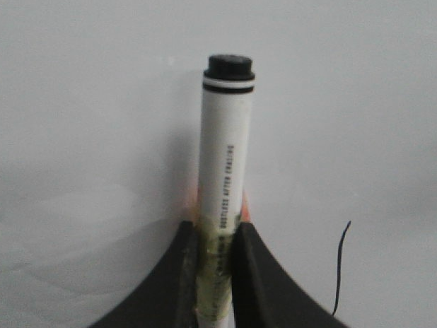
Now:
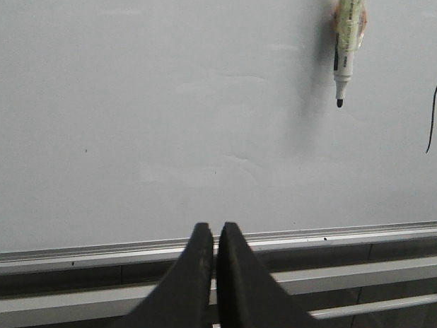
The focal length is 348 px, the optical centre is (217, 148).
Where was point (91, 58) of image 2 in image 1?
out of view
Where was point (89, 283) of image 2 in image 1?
out of view
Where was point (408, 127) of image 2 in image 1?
hidden
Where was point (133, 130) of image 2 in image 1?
out of view
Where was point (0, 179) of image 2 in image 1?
out of view
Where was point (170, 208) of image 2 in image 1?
out of view
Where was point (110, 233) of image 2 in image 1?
out of view
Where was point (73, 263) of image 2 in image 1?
out of view
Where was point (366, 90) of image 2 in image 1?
hidden
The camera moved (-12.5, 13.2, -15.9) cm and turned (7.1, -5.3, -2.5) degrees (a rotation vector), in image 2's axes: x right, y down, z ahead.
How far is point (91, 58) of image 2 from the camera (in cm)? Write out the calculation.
Same point in image 1: out of view, so can't triangulate
Depth ≈ 24.8 cm
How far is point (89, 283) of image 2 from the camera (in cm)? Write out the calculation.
Same point in image 1: out of view, so can't triangulate
Depth ≈ 31.5 cm
